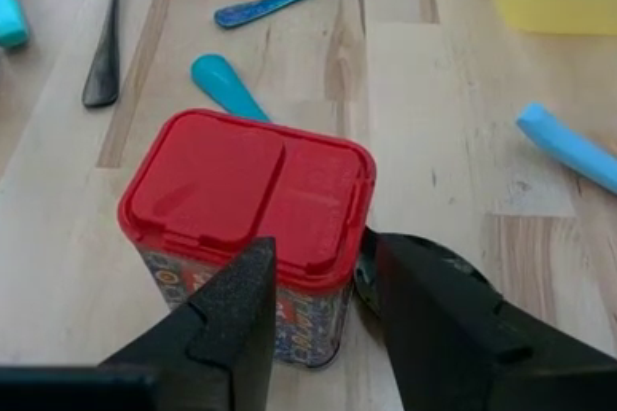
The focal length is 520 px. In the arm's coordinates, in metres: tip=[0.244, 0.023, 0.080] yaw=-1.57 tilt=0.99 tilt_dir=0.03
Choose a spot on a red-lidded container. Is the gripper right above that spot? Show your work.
Red-lidded container: at (243, 219)
Going straight down, the gripper lands at: (325, 301)
Gap right in the image ~ -0.020 m
Gap up in the image ~ 0.019 m
Image right, in the arm's axes = (cos(yaw), sin(yaw)) = (cos(-1.57), sin(-1.57)) = (0.001, -1.000)
Image up, in the arm's axes = (-sin(yaw), cos(yaw)) = (1.000, 0.001)
Move = gap right * image right + gap up * image up = -0.020 * (0.001, -1.000) + 0.019 * (1.000, 0.001) = (0.019, 0.020) m
Goal = tip + move = (0.244, 0.023) + (0.019, 0.020) = (0.263, 0.043) m
Length of the move = sqrt(0.019**2 + 0.020**2) = 0.028 m
Lined up (within 0.02 m)? 0.028 >= 0.02, so no
